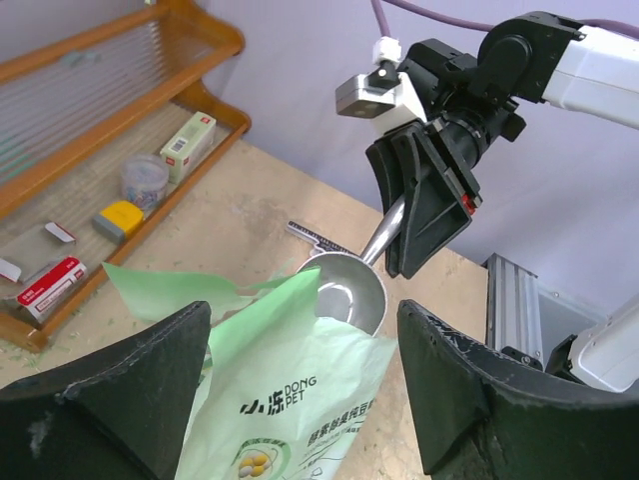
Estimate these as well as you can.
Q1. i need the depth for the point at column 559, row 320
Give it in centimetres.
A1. 70.7 centimetres or so.

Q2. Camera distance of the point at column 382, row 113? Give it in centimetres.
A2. The depth is 35.4 centimetres.

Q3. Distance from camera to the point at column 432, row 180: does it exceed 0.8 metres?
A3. nope

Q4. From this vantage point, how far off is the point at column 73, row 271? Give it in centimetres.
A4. Depth: 42.3 centimetres.

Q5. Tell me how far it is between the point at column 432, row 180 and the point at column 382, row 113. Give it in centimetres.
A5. That's roughly 7.8 centimetres.

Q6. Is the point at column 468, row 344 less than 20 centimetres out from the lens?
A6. yep

